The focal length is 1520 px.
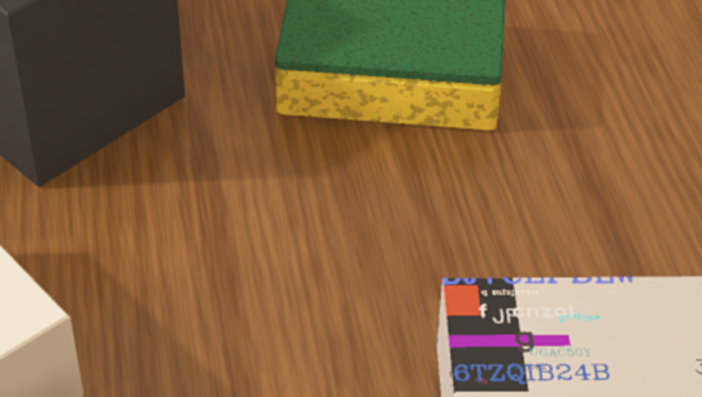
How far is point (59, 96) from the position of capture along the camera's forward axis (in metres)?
0.56

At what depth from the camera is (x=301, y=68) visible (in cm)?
58.5

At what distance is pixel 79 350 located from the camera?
52.1 centimetres

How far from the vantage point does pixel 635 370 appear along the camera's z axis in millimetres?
474

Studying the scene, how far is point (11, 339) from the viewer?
18.47 inches

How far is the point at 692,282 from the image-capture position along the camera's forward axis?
0.50m
